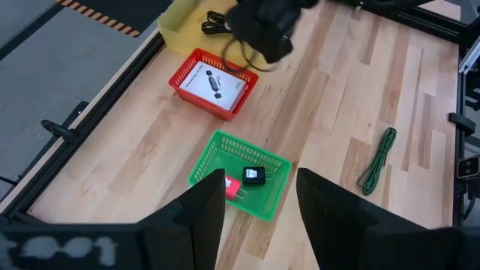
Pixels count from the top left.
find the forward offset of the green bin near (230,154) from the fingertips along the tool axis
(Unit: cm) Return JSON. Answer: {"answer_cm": 34.7}
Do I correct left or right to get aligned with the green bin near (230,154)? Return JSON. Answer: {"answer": "left"}
